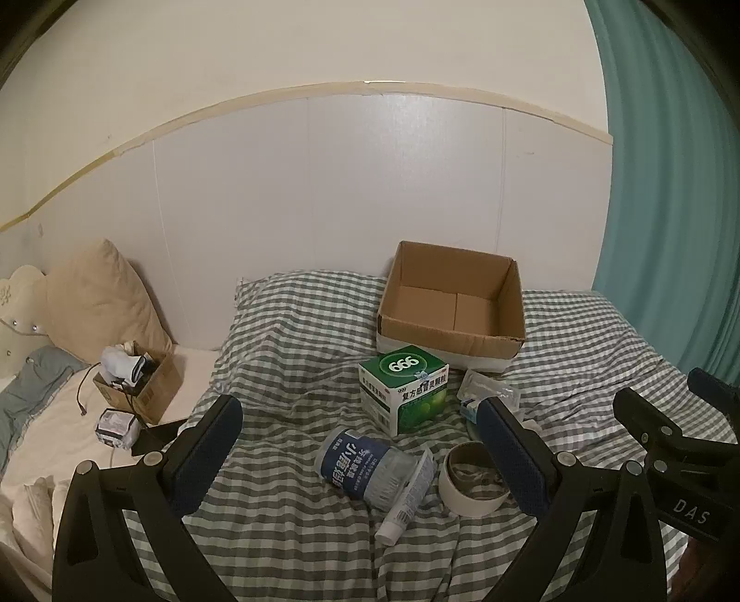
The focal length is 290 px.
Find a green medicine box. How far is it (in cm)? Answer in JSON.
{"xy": [403, 387], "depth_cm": 30.7}
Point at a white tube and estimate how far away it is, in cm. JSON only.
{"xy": [406, 497], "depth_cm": 21.6}
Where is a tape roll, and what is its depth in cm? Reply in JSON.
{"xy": [471, 479], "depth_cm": 24.8}
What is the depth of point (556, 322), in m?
0.470
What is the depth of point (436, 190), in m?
0.507
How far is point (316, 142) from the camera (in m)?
0.473
